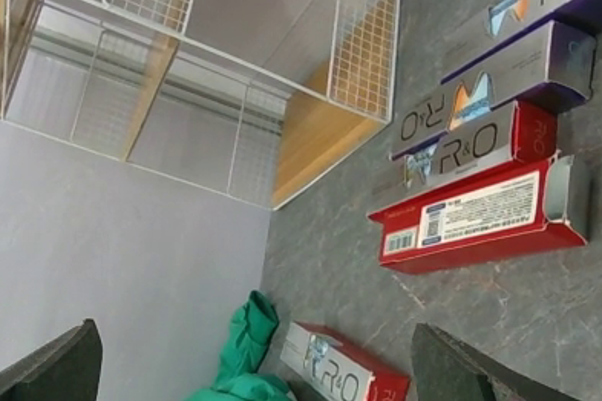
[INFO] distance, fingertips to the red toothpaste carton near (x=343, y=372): 406 mm.
